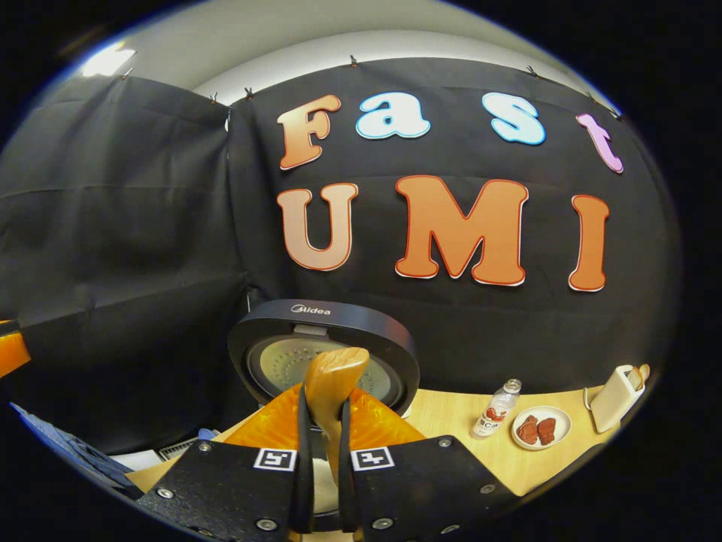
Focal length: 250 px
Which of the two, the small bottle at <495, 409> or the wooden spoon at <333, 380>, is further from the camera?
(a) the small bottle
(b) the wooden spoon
a
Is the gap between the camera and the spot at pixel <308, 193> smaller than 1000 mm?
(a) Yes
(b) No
a
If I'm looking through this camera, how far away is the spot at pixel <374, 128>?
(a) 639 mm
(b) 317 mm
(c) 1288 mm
a
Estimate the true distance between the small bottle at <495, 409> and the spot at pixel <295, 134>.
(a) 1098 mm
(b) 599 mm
a
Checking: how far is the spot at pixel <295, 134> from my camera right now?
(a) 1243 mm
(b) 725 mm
b
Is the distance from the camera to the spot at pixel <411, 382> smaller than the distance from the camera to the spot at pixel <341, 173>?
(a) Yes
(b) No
a
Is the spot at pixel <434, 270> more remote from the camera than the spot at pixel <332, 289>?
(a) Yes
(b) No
b
